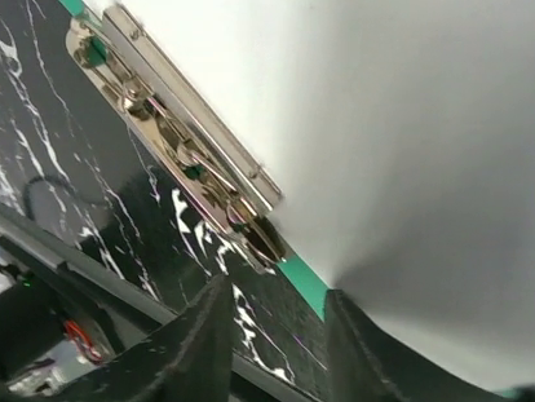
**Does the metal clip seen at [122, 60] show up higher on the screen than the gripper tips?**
yes

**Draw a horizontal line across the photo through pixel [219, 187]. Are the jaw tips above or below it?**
below

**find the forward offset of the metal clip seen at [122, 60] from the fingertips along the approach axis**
~2.2 in

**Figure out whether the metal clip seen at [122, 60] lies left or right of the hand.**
left

